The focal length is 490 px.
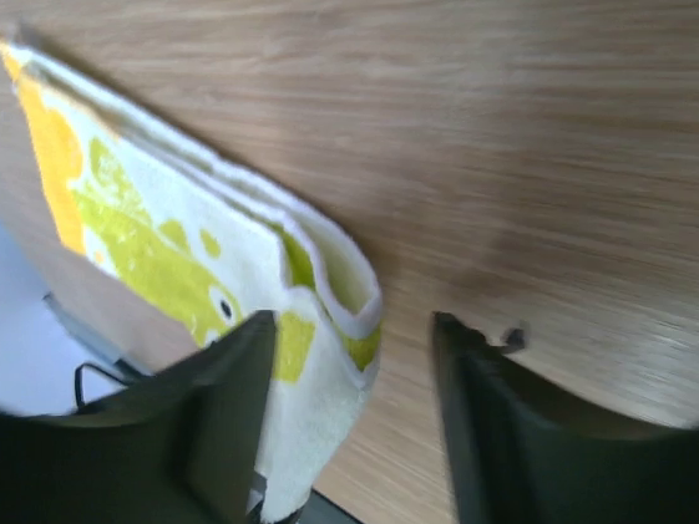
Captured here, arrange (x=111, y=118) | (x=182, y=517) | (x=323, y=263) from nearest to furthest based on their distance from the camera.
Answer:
(x=182, y=517), (x=323, y=263), (x=111, y=118)

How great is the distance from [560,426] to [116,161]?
0.667ft

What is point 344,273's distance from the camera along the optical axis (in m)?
0.163

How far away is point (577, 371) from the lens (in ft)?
0.444

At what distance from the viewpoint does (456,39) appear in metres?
0.102

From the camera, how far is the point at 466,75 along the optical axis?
10.5cm

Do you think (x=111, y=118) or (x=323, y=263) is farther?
(x=111, y=118)

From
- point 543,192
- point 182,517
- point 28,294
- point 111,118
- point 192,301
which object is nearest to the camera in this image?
point 182,517

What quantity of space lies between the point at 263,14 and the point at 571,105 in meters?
0.085

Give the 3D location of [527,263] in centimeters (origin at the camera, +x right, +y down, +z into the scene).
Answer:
(4.6, 0.0, 12.5)

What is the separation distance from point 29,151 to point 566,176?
1.210 feet

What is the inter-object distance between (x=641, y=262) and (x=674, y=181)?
0.021m

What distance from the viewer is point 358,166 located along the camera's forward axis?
14.4cm

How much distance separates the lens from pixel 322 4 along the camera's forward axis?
0.119m

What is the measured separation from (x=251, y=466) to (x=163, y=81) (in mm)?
142

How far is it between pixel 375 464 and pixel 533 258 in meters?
0.196

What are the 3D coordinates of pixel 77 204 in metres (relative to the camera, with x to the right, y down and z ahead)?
(-0.143, -0.030, 0.258)

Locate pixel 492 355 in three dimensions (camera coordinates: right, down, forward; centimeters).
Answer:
(3.1, 2.0, 10.5)

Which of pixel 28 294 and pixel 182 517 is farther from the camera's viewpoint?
pixel 28 294

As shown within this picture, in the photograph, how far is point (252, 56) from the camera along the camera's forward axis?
14.5 cm

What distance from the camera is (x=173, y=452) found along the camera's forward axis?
7.1 centimetres

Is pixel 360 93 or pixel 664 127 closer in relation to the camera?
pixel 664 127

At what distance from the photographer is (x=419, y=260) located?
151 mm
